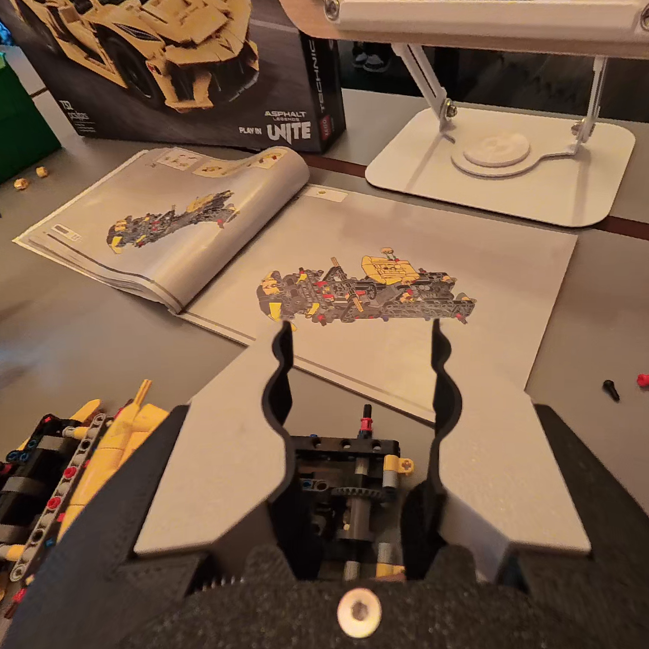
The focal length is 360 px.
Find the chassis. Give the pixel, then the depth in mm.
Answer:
(350, 483), 176 mm

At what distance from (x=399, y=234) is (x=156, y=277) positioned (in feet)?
0.653

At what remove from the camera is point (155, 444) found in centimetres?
8.4

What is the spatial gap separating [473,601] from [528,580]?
0.012 meters

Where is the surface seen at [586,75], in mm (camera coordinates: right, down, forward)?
(1317, -1224, 1801)

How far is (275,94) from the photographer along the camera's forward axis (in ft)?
1.332

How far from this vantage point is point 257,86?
40.9 cm

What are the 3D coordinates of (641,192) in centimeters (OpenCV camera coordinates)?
(26.9, -11.0, 28.9)

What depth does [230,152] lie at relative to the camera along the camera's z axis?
1.579 feet

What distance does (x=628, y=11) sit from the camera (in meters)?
0.174

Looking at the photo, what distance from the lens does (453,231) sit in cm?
30.6

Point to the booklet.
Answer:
(224, 234)

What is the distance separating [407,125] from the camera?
0.430 metres

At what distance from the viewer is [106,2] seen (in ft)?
1.388

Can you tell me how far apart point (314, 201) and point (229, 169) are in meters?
0.125

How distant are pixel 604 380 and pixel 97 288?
409 millimetres
